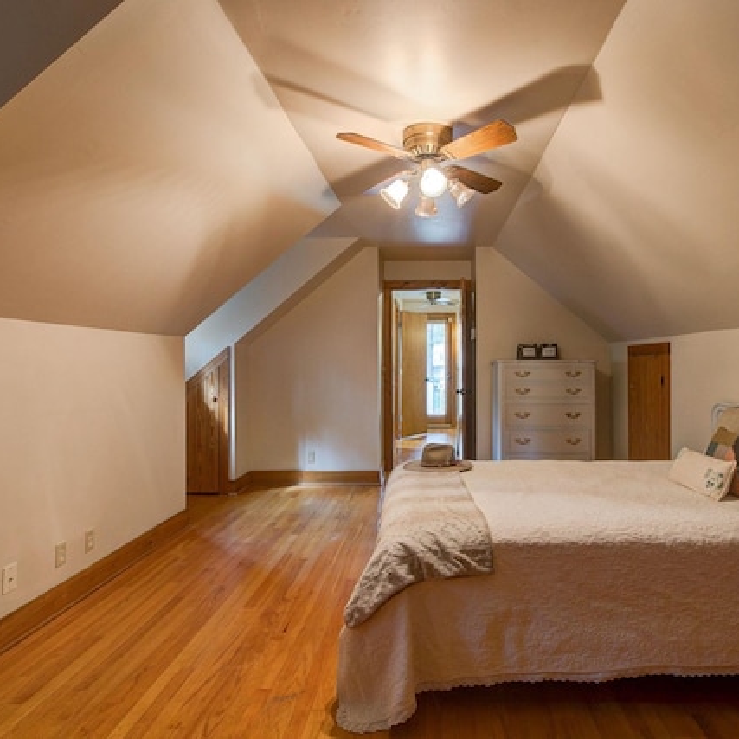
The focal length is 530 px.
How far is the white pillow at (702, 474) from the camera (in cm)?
247.5
